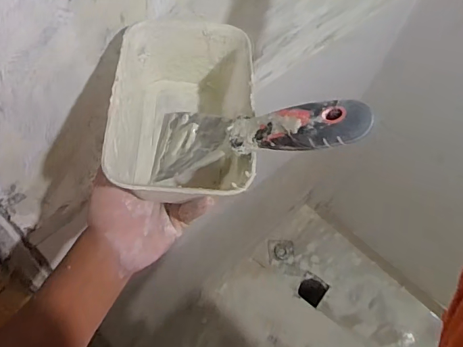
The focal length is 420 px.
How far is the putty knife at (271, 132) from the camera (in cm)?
33.1
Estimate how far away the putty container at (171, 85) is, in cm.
38.4
